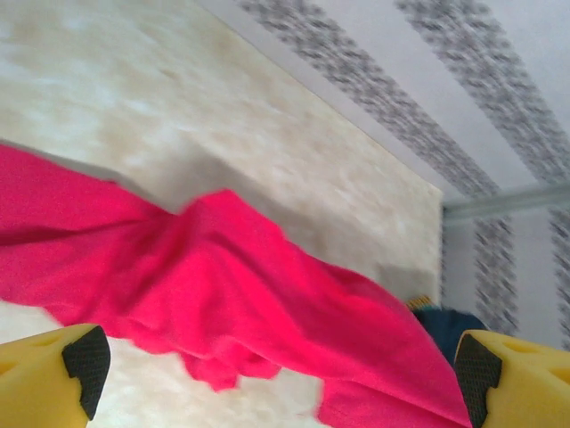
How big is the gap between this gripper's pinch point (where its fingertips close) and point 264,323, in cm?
19.1

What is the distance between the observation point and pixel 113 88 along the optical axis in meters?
0.339

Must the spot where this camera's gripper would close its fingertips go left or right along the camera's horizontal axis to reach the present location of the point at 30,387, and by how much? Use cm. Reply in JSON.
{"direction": "left", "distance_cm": 4.9}

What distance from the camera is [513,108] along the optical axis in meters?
0.491

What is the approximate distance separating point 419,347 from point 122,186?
0.994 ft

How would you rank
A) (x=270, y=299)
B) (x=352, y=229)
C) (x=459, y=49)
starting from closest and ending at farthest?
(x=270, y=299), (x=459, y=49), (x=352, y=229)

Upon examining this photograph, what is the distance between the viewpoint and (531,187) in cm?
66.1

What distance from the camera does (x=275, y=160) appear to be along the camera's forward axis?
18.05 inches

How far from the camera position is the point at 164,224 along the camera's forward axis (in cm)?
31.9

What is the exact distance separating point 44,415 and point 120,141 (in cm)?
30.5

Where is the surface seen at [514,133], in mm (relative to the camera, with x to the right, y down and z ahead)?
(365, -130, 538)

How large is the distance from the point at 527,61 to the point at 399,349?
1.244 ft

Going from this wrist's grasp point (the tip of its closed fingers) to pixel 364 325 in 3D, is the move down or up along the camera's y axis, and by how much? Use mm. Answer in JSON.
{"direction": "down", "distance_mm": 62}

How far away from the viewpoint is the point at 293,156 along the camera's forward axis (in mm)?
481

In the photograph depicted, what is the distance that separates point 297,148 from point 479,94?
262 millimetres

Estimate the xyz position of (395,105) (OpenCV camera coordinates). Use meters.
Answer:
(0.177, -0.168, 0.528)

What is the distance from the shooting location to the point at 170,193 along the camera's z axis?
0.359 m

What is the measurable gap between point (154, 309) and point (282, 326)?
102 millimetres

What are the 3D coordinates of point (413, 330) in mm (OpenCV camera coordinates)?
(118, 99, 306)

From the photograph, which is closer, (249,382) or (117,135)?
(117,135)

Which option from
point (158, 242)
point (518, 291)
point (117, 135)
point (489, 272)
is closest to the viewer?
point (158, 242)

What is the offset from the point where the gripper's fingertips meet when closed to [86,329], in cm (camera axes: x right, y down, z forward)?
(-4.9, -0.6, -0.7)

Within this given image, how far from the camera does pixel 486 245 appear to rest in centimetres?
71.2

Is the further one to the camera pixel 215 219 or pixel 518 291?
pixel 518 291

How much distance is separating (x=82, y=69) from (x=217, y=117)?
0.471 ft

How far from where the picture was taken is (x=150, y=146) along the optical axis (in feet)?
1.159
